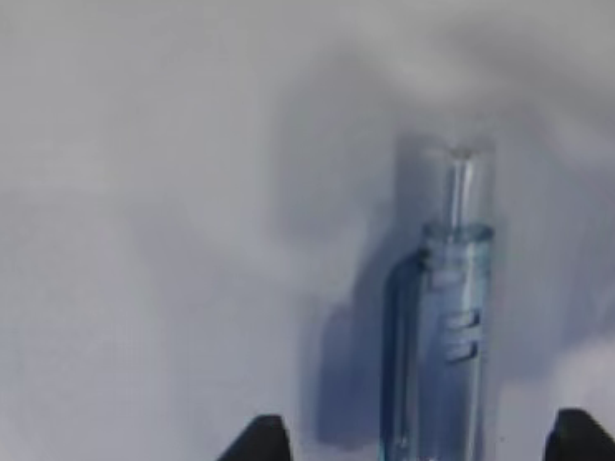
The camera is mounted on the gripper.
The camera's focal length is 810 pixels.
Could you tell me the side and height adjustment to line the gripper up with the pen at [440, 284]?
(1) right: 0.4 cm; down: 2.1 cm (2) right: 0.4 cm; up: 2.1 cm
2

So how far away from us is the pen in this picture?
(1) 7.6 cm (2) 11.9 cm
2

